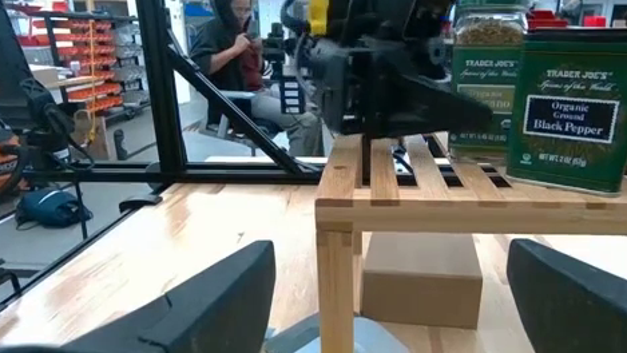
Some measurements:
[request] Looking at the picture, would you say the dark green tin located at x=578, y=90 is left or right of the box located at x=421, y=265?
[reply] right
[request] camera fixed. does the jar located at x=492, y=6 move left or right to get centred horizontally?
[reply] left
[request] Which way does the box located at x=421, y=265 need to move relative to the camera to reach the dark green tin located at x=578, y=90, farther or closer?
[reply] closer
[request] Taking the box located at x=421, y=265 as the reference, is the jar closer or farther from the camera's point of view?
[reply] closer
